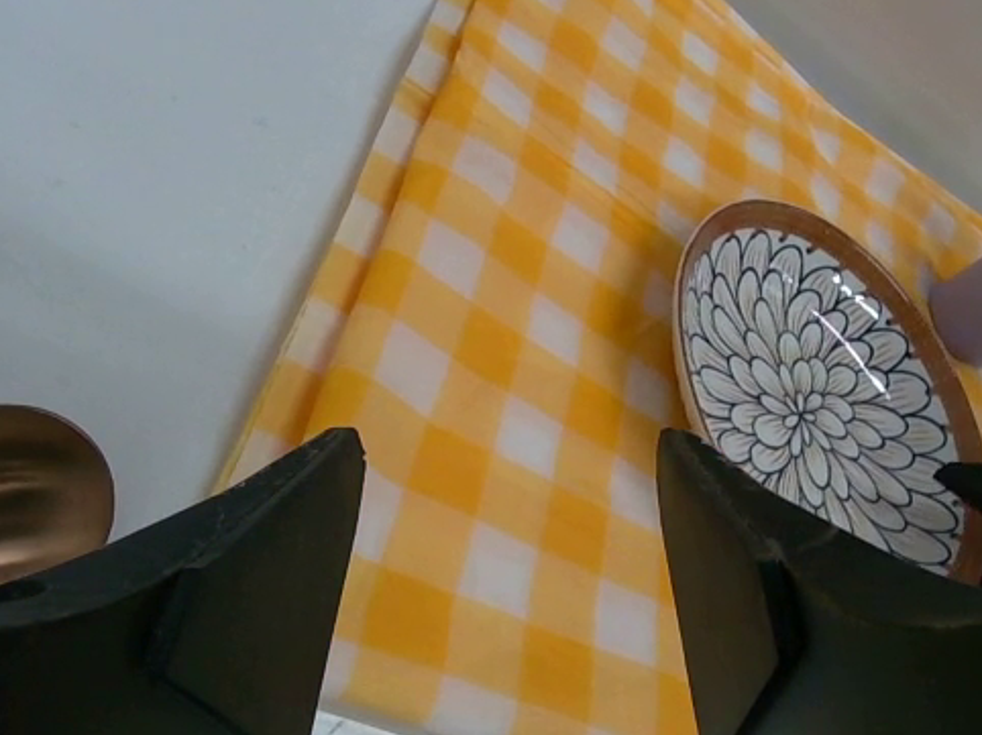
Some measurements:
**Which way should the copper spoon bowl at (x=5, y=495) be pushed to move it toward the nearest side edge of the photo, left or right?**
left

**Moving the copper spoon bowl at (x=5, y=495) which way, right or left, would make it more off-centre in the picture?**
left

